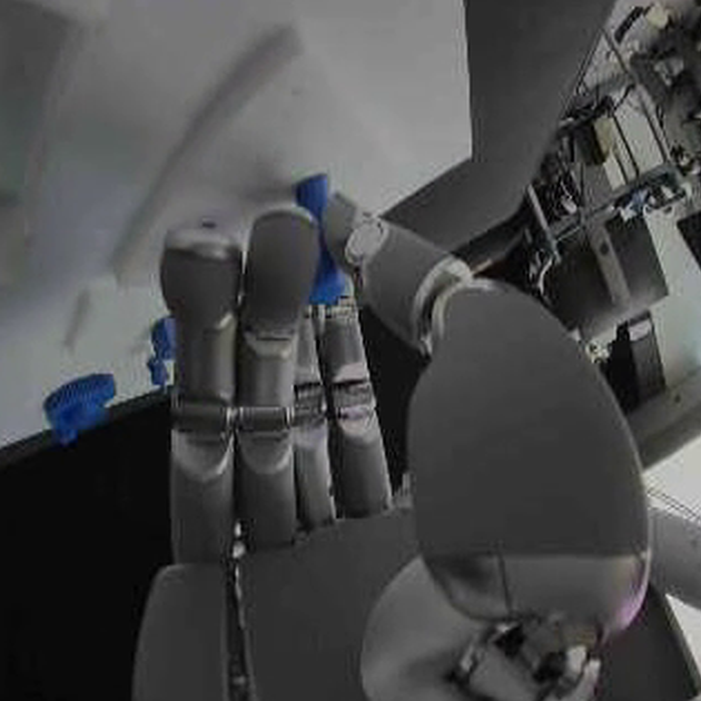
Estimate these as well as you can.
Estimate the distance between the camera and pixel [646, 292].
Answer:
around 772 mm
From where this photo was taken, how far away is pixel [553, 103]?
Answer:
around 153 mm
Is pixel [561, 52] less than 50 mm out from the lens? Answer yes or no.
Answer:
no
How much distance lies between pixel [457, 168] and pixel [593, 330], point to point?
Answer:
around 1165 mm
Camera-to-pixel [457, 168] range?
Answer:
around 202 mm
